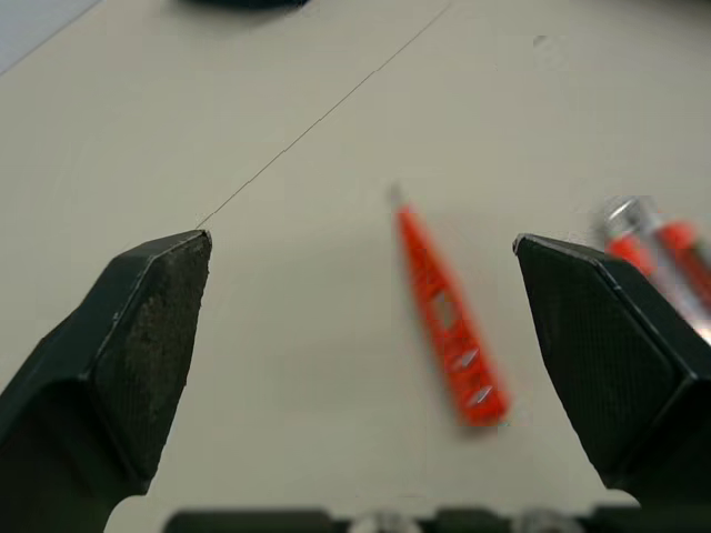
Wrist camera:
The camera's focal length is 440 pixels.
Estimate depth: pixel (x=698, y=241).
Answer: The depth is 19.5cm.
dist pixel (x=111, y=462) to pixel (x=698, y=241)?
Answer: My estimate is 23.7cm.
How far off is pixel (x=111, y=462) from whoever took this picture?
Answer: It's 6.3cm away.
